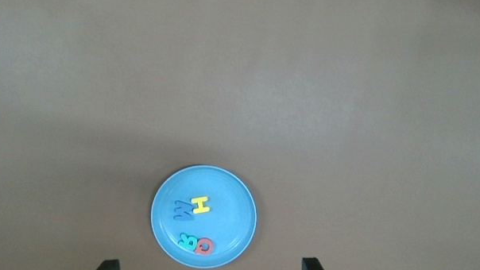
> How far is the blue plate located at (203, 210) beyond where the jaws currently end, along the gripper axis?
41.2 centimeters
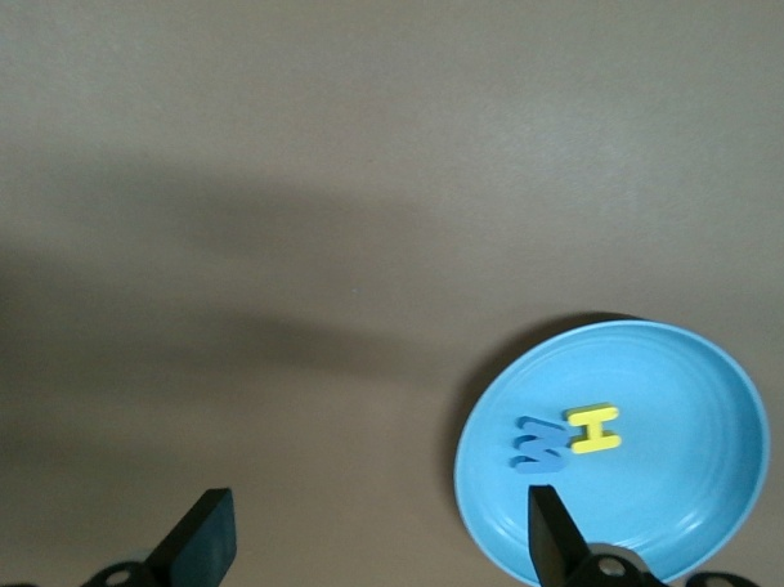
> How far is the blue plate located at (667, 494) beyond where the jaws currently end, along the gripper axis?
16.6 centimeters
